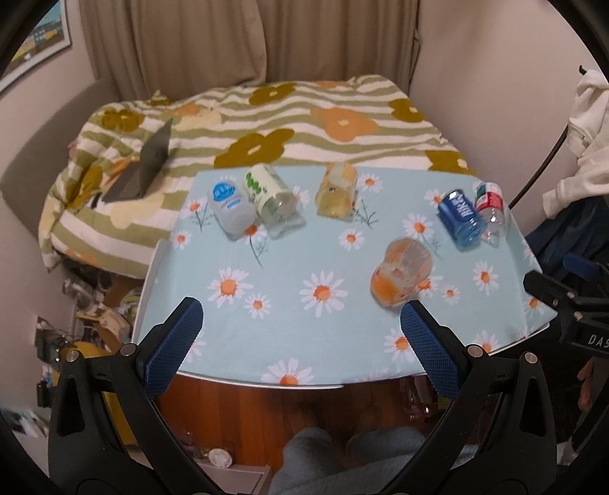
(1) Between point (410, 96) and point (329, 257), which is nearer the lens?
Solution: Point (329, 257)
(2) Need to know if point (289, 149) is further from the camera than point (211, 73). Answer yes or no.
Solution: No
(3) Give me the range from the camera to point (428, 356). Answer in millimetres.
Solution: 79 mm
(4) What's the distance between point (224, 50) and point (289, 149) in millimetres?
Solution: 988 mm
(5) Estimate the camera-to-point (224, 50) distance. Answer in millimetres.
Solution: 1056 mm
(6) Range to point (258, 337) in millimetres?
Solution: 280 mm
